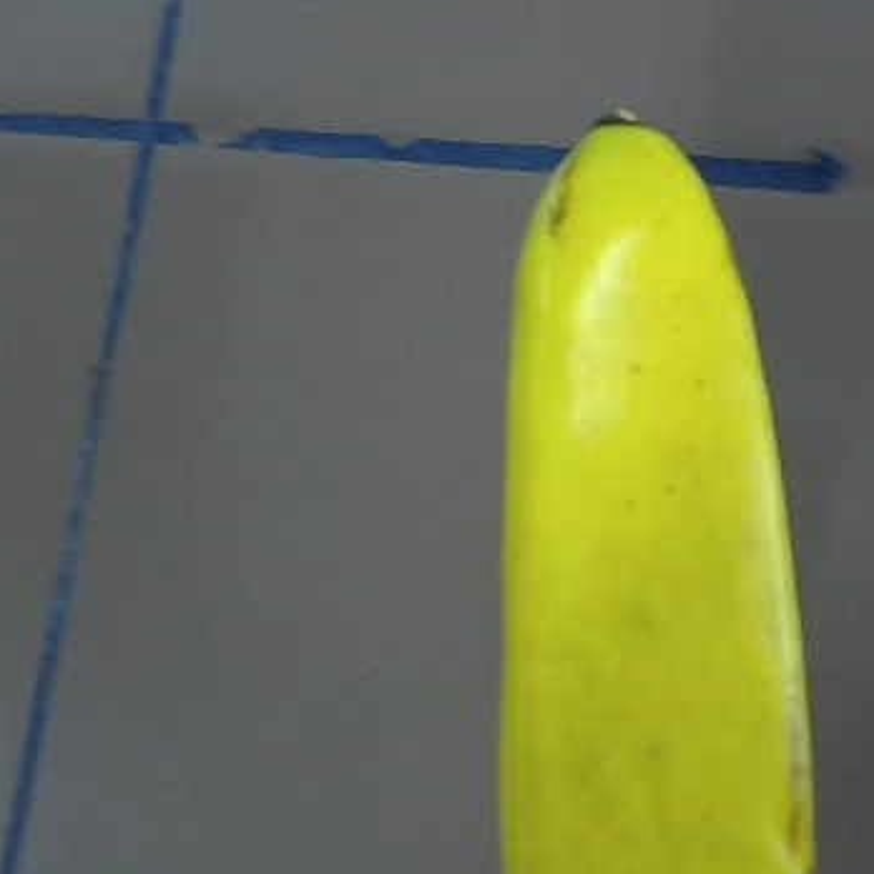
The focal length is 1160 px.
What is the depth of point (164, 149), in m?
0.52
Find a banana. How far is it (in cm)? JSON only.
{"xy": [654, 689], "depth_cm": 13.0}
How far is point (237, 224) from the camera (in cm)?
49.5
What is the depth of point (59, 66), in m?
0.55
